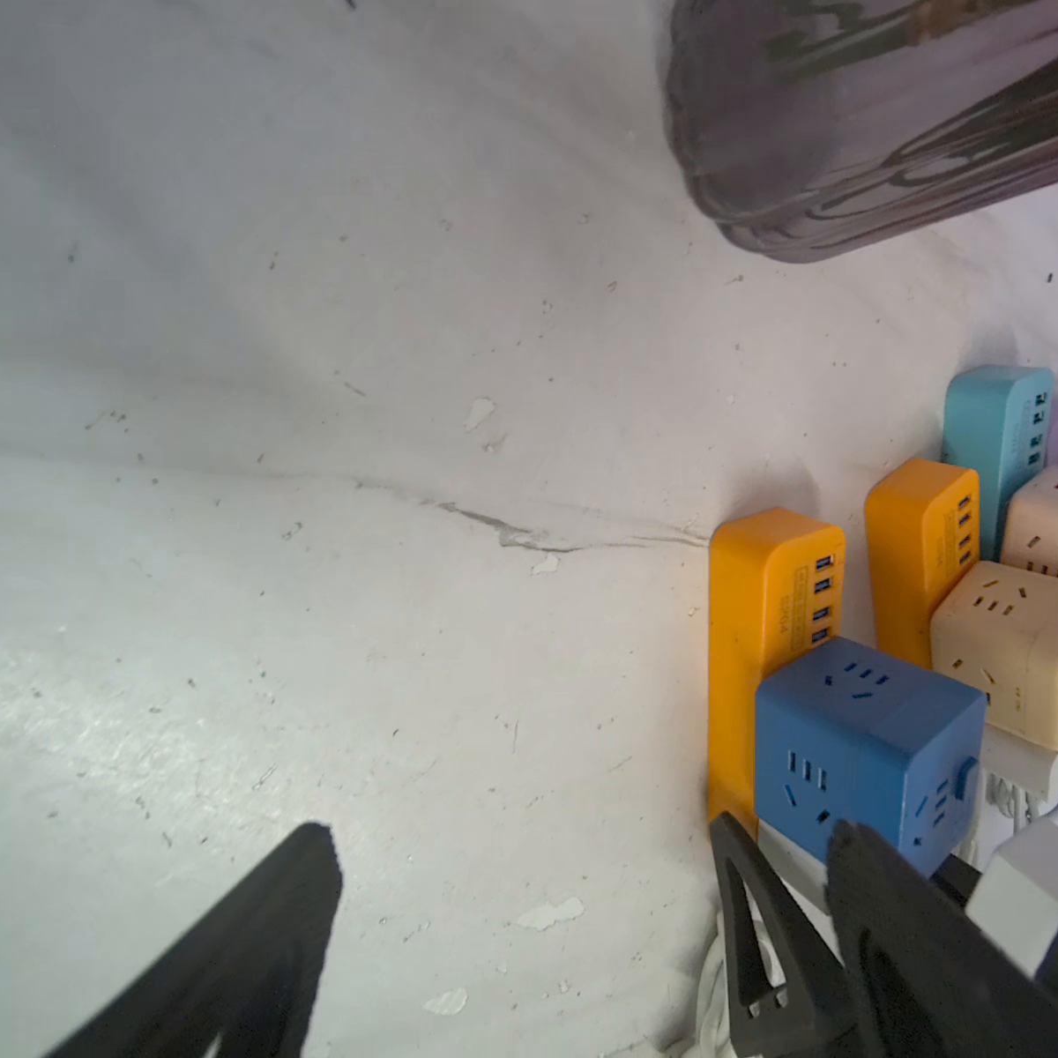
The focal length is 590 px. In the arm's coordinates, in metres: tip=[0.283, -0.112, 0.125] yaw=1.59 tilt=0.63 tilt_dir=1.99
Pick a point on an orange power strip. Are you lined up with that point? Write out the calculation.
Orange power strip: pixel (754, 597)
Spot straight below the gripper: (402, 625)
Error right in the picture ≈ 0.130 m
Error up in the picture ≈ -0.011 m, after correcting for the viewing angle (in raw pixels, the point is above the landing spot)
Picture right, in the arm's axes = (cos(yaw), sin(yaw)) = (cos(1.59), sin(1.59)) = (-0.019, 1.000)
Picture up, in the arm's axes = (-sin(yaw), cos(yaw)) = (-1.000, -0.019)
Move = error right × picture right + error up × picture up = 0.130 × (-0.019, 1.000) + (-0.011) × (-1.000, -0.019) = (0.009, 0.130) m
New position = tip + move = (0.283, -0.112) + (0.009, 0.130) = (0.292, 0.018) m
Distance to move = √(0.009² + 0.130²) = 0.130 m
Lined up (within 0.02 m)? 0.130 ≥ 0.02, so no
